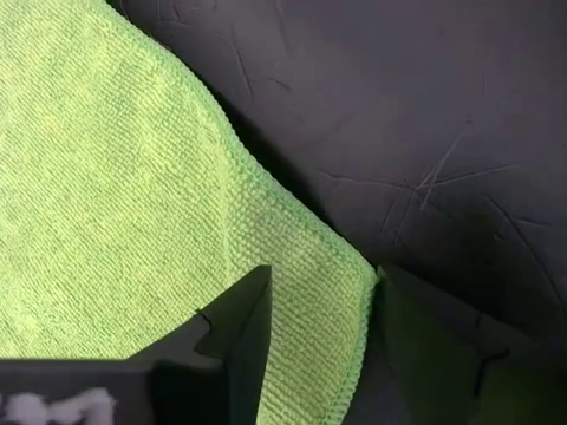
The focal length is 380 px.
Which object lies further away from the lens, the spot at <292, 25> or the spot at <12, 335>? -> spot at <12, 335>
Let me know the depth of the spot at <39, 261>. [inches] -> 6.6
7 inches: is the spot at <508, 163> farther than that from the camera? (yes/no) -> no
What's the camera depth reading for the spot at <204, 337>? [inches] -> 2.5
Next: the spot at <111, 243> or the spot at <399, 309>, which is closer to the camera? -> spot at <399, 309>
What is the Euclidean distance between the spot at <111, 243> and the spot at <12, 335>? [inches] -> 2.9
